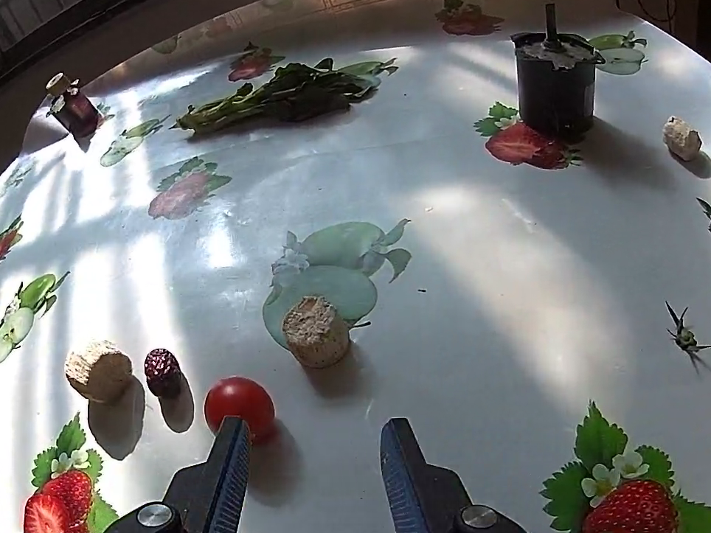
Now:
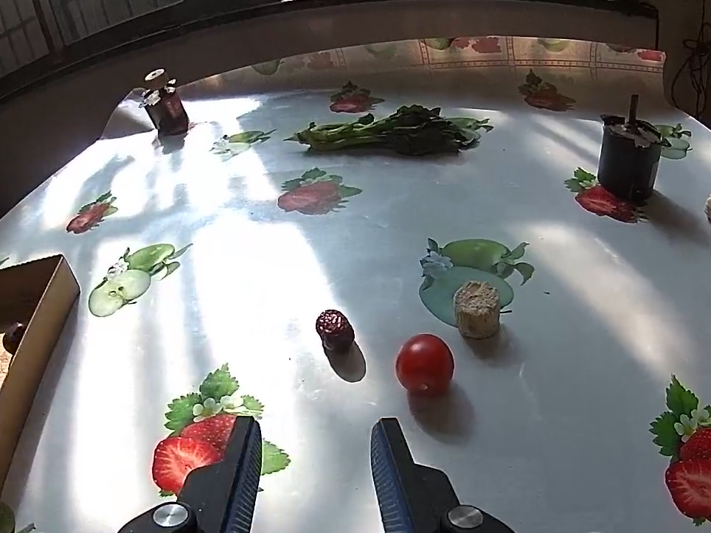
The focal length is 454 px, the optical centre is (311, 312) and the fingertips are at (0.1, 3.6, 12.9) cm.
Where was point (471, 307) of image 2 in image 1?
[299, 334]
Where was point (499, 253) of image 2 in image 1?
[370, 239]
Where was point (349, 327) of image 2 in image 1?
[176, 368]
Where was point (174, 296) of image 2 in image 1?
[49, 336]
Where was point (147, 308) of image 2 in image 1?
[28, 351]
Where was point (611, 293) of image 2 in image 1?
[514, 279]
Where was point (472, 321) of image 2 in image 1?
[301, 351]
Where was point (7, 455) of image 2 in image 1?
out of view
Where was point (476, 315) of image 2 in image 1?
[305, 345]
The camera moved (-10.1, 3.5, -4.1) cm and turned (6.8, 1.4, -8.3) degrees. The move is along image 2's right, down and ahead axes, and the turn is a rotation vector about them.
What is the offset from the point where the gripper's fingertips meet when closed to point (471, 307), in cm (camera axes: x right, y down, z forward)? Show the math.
Match in image 1: (299, 334)
Lens distortion: small
Corrected for the turn = (299, 334) rotated by (-6.8, -1.4, 8.3) degrees = (281, 386)
Parallax in x = 281 − 471 = -190 px
Pixels from centre = 281 − 311 = -30 px
Depth = (focal length × move right − pixels from centre × move ahead) / parallax = (454 × (-10.1) − (-30) × (-4.1)) / (-190) = (-4585.4 − 123) / (-190) = -4708.4 / (-190) = 24.8 cm
Right of the camera ≈ 9.1 cm
Down from the camera ≈ -0.3 cm
Offset = (right, down, depth) − fingertips = (9.1, -0.3, 24.8) − (0.1, 3.6, 12.9) = (9.0, -3.9, 11.9) cm
Between the fingers? no
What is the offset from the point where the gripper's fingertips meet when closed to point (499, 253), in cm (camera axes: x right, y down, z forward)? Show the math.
Match in image 1: (370, 239)
Lens distortion: too large to triangulate
Estimated depth ≈ 29.6 cm
Right of the camera ≈ 13.1 cm
Down from the camera ≈ -4.1 cm
Offset = (right, down, depth) − fingertips = (13.1, -4.1, 29.6) − (0.1, 3.6, 12.9) = (13.0, -7.7, 16.7) cm
Between the fingers? no
